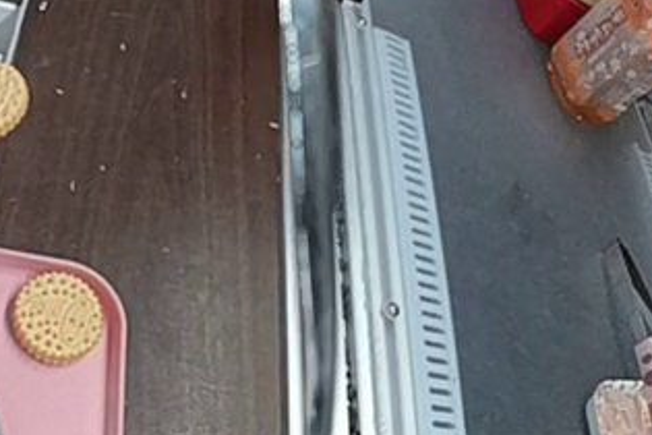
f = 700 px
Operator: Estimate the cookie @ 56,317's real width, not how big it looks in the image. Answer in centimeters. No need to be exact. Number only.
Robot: 5
